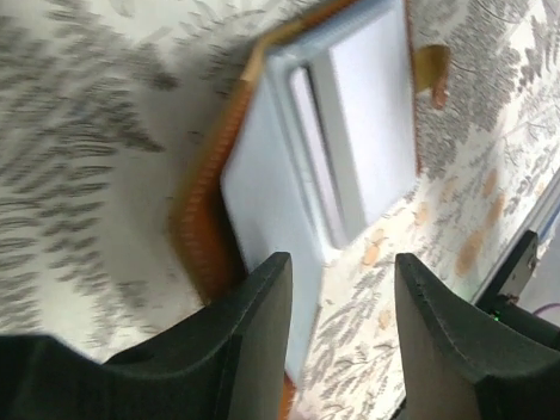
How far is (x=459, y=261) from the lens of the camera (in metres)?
0.367

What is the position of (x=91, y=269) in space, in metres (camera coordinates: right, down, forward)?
(-0.053, 0.017, 0.156)

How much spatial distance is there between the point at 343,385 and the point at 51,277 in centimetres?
20.1

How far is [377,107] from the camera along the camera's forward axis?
0.657ft

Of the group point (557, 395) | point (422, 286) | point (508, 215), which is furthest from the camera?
point (508, 215)

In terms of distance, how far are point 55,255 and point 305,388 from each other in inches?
6.53

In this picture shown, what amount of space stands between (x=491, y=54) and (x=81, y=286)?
0.246 meters

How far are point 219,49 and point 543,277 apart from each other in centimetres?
54.2

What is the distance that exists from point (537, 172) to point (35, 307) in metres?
0.410

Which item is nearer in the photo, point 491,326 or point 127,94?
point 491,326

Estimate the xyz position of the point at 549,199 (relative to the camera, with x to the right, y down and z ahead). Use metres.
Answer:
(0.271, -0.010, 0.482)

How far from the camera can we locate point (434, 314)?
0.092 m

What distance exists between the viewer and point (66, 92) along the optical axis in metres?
0.132

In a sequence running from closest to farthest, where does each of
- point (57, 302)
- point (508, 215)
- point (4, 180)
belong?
point (4, 180) → point (57, 302) → point (508, 215)

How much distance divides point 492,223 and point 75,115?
0.337 metres

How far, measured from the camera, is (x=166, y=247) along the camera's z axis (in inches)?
6.77

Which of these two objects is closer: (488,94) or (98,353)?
(98,353)

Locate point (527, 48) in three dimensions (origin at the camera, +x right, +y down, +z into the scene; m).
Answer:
(0.162, -0.107, 0.314)

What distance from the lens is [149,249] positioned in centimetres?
16.8

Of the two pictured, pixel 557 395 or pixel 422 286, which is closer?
pixel 557 395

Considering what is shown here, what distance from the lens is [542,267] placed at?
21.43 inches

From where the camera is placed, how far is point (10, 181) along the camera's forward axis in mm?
131

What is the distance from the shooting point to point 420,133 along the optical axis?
259 mm
